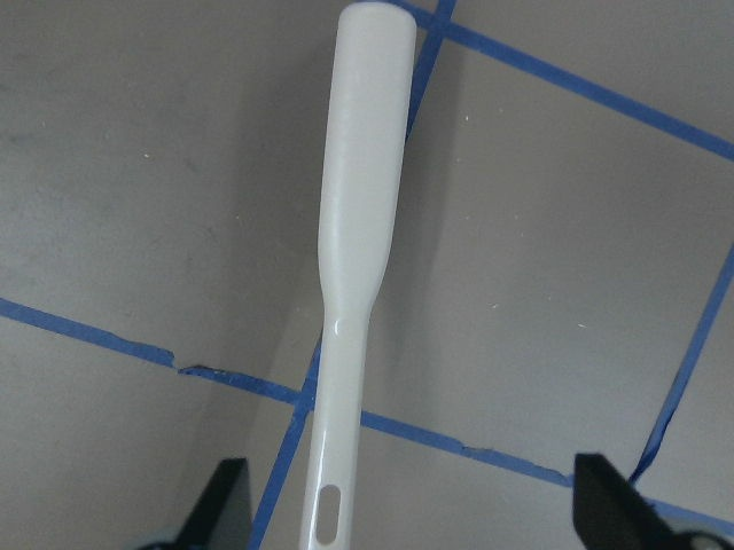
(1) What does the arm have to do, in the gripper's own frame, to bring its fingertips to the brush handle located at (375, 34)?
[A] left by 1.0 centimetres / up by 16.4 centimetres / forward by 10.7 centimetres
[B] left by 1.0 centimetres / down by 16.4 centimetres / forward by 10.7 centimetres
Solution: A
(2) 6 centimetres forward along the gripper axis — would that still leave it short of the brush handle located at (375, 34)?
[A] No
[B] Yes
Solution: B
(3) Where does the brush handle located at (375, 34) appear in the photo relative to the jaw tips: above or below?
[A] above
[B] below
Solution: A
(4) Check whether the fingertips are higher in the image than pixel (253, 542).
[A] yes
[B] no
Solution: A
